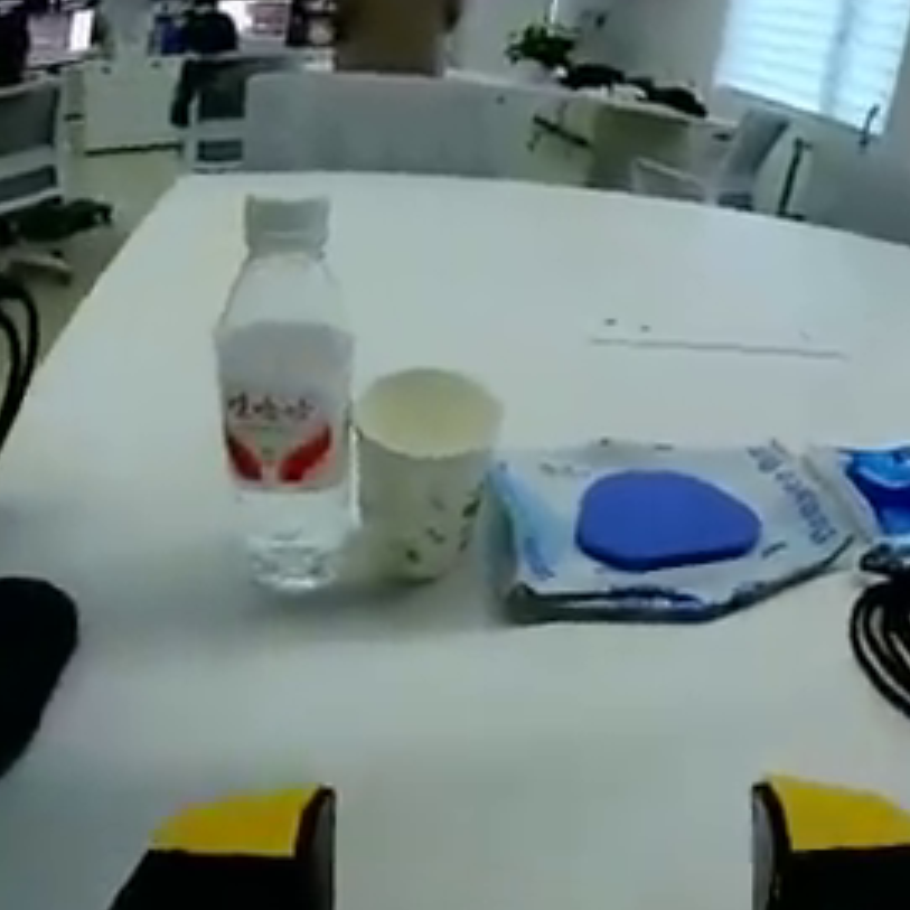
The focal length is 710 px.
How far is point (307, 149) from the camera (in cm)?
102.3
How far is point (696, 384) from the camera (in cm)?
55.3
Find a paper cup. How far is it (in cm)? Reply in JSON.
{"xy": [431, 421], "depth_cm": 30.9}
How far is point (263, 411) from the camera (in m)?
0.248
